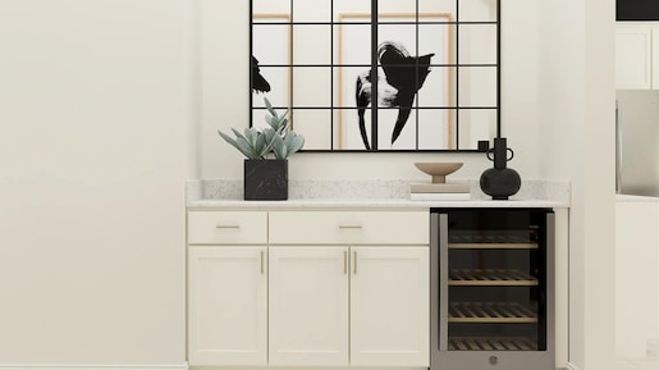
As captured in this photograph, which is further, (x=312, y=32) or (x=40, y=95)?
(x=312, y=32)

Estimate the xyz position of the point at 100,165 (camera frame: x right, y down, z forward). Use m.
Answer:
(-1.05, -0.09, 3.12)

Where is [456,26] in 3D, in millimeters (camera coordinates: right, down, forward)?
(687, -862, 3764)

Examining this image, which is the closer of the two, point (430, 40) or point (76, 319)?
point (76, 319)

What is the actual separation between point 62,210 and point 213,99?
1.01 m

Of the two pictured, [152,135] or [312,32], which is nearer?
[152,135]

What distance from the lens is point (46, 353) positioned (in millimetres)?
3139

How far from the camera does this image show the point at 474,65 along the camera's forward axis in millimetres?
3769

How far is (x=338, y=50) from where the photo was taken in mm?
3749

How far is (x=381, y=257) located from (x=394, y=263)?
0.21 ft

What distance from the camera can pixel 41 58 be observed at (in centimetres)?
310

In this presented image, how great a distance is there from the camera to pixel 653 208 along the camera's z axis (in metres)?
3.65

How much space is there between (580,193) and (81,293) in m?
2.31

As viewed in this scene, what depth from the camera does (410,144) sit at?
148 inches

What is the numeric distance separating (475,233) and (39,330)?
81.4 inches

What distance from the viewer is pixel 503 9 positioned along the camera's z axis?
12.3 ft

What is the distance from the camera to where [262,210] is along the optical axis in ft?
10.5

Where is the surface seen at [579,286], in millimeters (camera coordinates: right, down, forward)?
(1121, 454, 3170)

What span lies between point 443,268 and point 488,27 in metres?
1.38

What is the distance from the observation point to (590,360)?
313 centimetres

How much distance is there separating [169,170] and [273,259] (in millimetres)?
628
